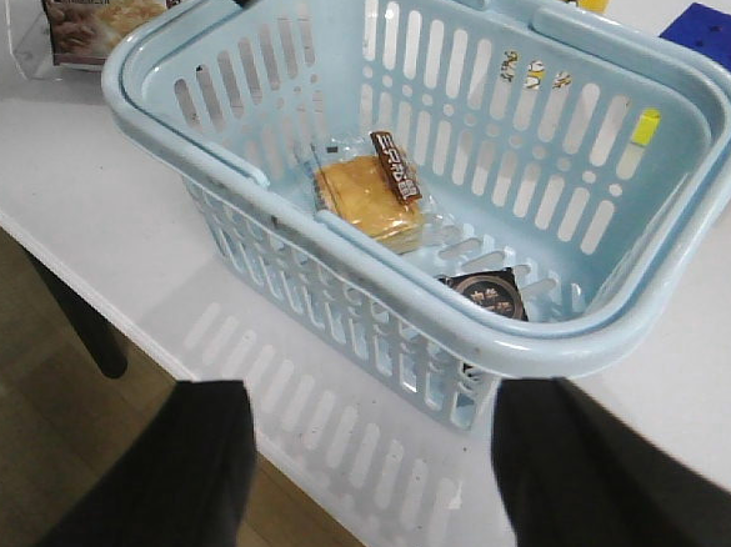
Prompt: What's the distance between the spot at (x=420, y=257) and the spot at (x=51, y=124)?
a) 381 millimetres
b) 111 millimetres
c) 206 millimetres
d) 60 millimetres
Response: a) 381 millimetres

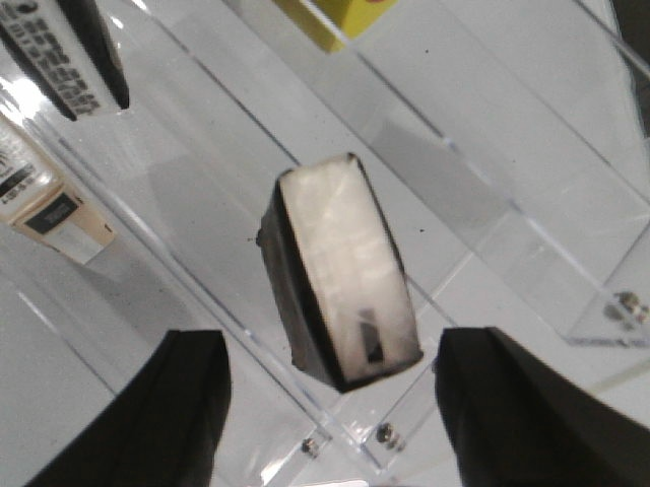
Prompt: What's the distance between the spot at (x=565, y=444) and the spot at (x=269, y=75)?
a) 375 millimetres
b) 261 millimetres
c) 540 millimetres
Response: b) 261 millimetres

